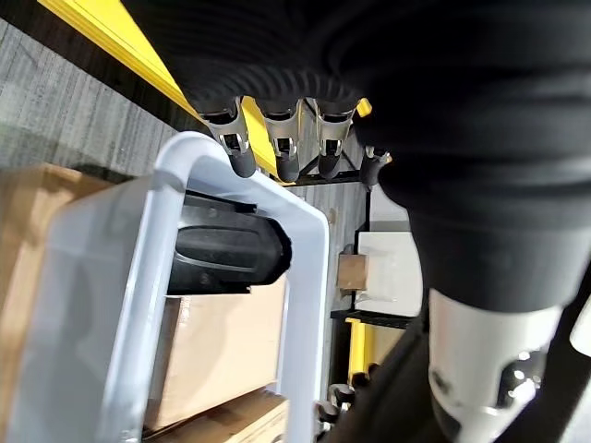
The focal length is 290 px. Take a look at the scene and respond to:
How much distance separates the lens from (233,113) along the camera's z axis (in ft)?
0.406

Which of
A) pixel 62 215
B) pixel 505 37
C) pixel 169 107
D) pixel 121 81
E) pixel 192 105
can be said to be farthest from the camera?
pixel 169 107

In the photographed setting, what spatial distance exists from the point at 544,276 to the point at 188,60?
96mm

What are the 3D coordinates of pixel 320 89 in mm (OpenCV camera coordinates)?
(5, -43, 83)

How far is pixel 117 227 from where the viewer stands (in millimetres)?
257

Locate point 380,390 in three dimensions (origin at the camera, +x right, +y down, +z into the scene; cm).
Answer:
(4.6, 8.8, 16.8)

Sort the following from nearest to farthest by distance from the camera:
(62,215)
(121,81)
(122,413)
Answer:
(122,413), (62,215), (121,81)

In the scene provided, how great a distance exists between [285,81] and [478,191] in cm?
5.8

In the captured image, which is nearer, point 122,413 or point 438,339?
point 438,339

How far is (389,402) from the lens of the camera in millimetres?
159

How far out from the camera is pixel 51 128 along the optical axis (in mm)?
506

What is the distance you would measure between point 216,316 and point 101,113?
48.5cm

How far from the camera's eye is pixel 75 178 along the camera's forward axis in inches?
15.44

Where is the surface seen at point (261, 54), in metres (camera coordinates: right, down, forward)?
(-0.010, -0.044, 0.069)

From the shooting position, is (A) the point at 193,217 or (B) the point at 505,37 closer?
(B) the point at 505,37

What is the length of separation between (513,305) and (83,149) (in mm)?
691

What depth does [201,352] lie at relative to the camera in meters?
0.383

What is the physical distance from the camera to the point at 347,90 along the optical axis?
80mm

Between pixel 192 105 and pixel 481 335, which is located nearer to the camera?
pixel 481 335

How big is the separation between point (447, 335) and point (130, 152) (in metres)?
0.714

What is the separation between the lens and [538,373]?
6.8 centimetres

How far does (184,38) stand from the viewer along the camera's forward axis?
6.9 centimetres

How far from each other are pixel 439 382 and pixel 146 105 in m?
0.772
